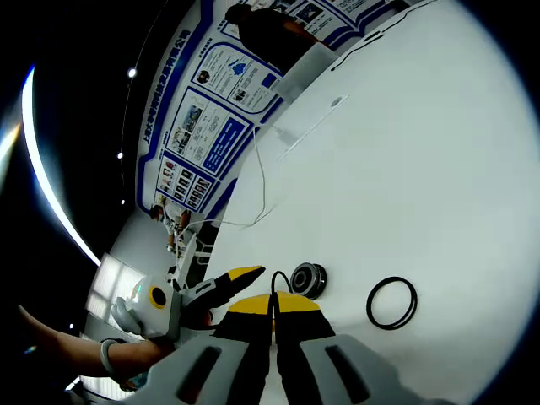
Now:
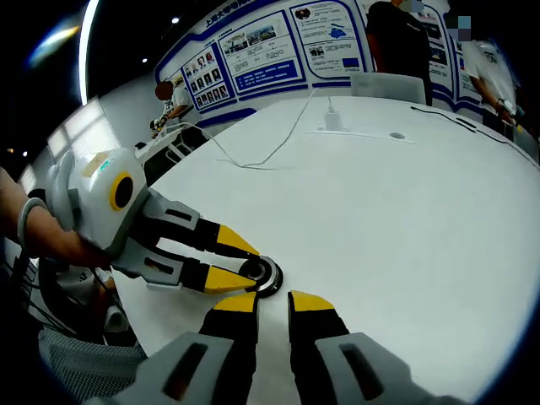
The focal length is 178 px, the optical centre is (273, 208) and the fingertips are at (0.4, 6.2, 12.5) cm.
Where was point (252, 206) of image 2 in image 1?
[275, 242]
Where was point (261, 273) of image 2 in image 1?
[304, 278]
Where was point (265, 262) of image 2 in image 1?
[304, 268]
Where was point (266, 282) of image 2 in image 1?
[309, 284]
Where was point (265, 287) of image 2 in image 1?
[309, 289]
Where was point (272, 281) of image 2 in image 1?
[314, 280]
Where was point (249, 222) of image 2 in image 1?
[280, 254]
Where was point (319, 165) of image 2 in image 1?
[299, 176]
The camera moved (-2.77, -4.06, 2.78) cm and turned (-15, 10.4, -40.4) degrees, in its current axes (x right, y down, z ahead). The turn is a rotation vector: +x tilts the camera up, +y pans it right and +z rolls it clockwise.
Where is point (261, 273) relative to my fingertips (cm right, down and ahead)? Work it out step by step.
Same point in image 1: (304, 278)
Lens distortion: small
Without the rotation = (304, 278) rotated by (15, -10.4, 40.4) degrees = (239, 224)
Disparity in y = 224 - 273 = -49 px
Pixels from centre = 224 - 208 = 16 px
Depth = (focal length · move down - pixels from centre · move ahead) / disparity = (178 · (-4.06) - 16 · 2.78) / (-49) = (-722.68 - 44.48) / (-49) = -767.16 / (-49) = 15.7 cm
Right of the camera ≈ -1.1 cm
Down from the camera ≈ 6.1 cm
From the fingertips = (right, down, depth) - fingertips = (-1.1, 6.1, 15.7) - (0.4, 6.2, 12.5) = (-1.5, -0.1, 3.2) cm
Would the fingertips close on that exact spot? no
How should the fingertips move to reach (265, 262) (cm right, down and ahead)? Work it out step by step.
Same point in image 1: (304, 268)
Lens distortion: small
Without the rotation = (304, 268) rotated by (15, -10.4, 40.4) degrees = (245, 217)
Disparity in y = 217 - 262 = -45 px
Pixels from centre = 217 - 208 = 9 px
Depth = (focal length · move down - pixels from centre · move ahead) / disparity = (178 · (-4.06) - 9 · 2.78) / (-45) = (-722.68 - 25.02) / (-45) = -747.7 / (-45) = 16.6 cm
Right of the camera ≈ -0.8 cm
Down from the camera ≈ 5.2 cm
From the fingertips = (right, down, depth) - fingertips = (-0.8, 5.2, 16.6) - (0.4, 6.2, 12.5) = (-1.2, -1.0, 4.1) cm
Would the fingertips close on that exact spot? no
